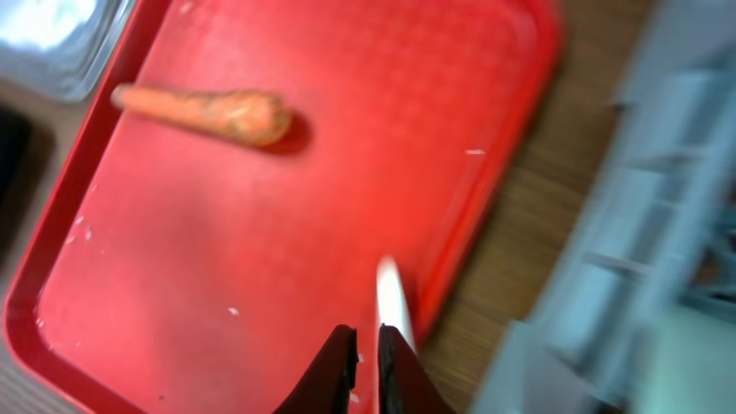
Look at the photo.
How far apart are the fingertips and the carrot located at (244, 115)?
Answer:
About 0.188m.
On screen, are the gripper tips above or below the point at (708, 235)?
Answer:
Below.
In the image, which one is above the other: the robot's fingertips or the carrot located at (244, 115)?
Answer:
The carrot located at (244, 115).
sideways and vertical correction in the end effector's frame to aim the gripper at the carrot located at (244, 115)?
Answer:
Left: 0.078m, up: 0.025m.
